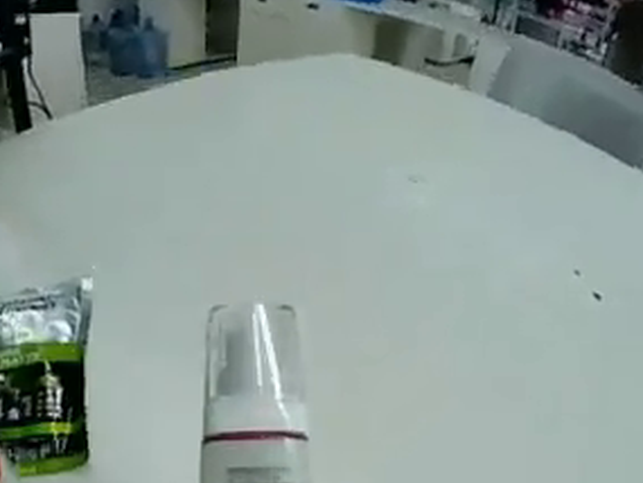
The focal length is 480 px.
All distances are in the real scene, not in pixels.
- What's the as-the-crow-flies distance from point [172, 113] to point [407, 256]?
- 41 centimeters.
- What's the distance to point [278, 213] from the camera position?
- 43 centimeters.
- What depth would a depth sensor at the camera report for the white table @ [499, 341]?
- 32 centimeters.
